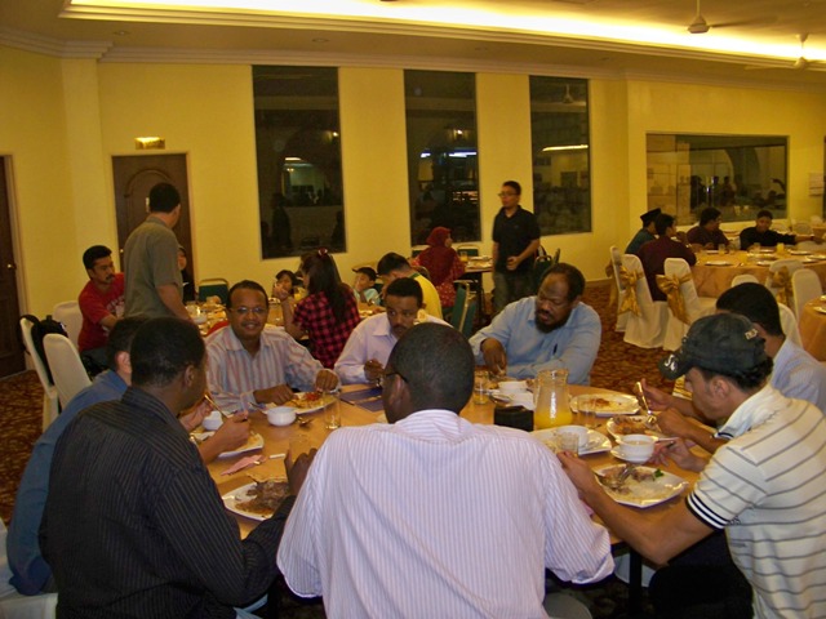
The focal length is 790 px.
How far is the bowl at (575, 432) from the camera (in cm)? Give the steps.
Edge pixels: (556, 429), (587, 445)
Actual size ≈ 10.6 cm
Size in pixels = √((587 − 556)² + (445 − 429)²) = 35 px
Depth = focal length × actual size / size in pixels = 790 × 10.6 / 35 = 239.3 cm
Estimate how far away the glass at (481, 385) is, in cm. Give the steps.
Edge pixels: (482, 370), (480, 404)
Actual size ≈ 13.1 cm
Size in pixels = √((482 − 480)² + (404 − 370)²) = 34 px
Depth = focal length × actual size / size in pixels = 790 × 13.1 / 34 = 304.4 cm
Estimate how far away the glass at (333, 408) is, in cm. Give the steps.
Edge pixels: (331, 390), (332, 430)
Actual size ≈ 13.9 cm
Size in pixels = √((332 − 331)² + (430 − 390)²) = 40 px
Depth = focal length × actual size / size in pixels = 790 × 13.9 / 40 = 274.5 cm
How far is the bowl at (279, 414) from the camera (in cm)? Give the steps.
Edge pixels: (266, 416), (296, 416)
Actual size ≈ 11.3 cm
Size in pixels = 296 − 266 = 30 px
Depth = focal length × actual size / size in pixels = 790 × 11.3 / 30 = 297.6 cm
